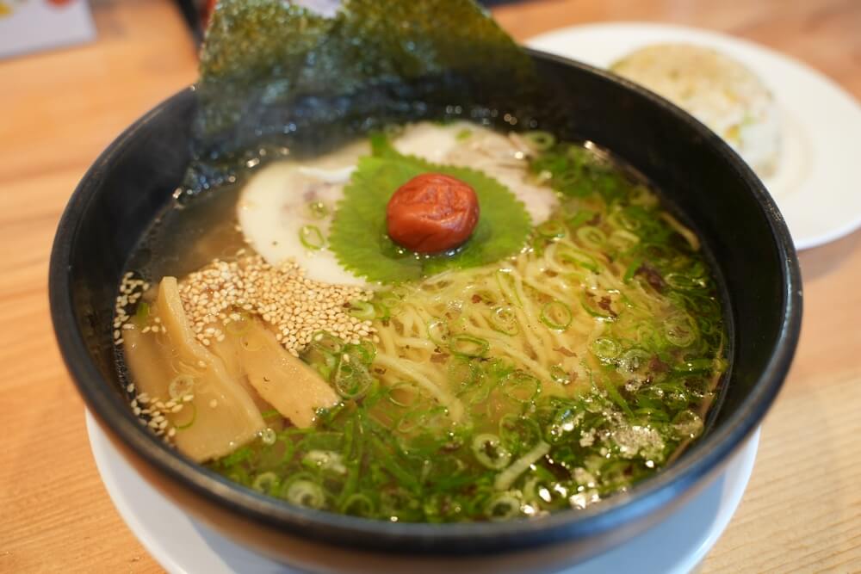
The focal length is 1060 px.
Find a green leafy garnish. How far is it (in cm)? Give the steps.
Location: (405, 264)
Endpoints: (334, 218), (529, 225)
Span in the image = sqrt((529 - 334)^2 + (225 - 218)^2) = 195 px
True span ≈ 5.9 cm
Distance = focal length * true span / span in the image = 1060 * 5.9 / 195 = 32.1 cm
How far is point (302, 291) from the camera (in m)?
0.30
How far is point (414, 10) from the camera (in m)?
0.34
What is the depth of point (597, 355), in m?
0.28
